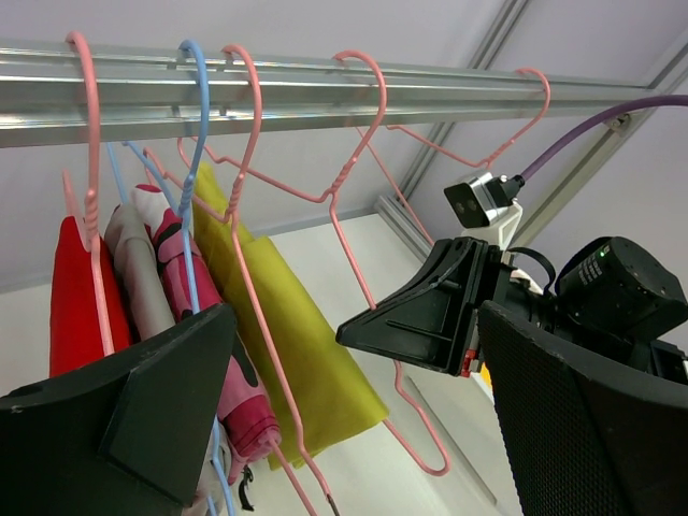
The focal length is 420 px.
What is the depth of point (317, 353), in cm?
34.6
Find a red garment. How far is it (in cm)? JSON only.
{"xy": [75, 330], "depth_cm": 29.4}
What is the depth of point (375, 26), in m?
0.636
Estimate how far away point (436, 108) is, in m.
0.312
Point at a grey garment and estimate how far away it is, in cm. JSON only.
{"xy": [127, 241], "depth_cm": 35.3}
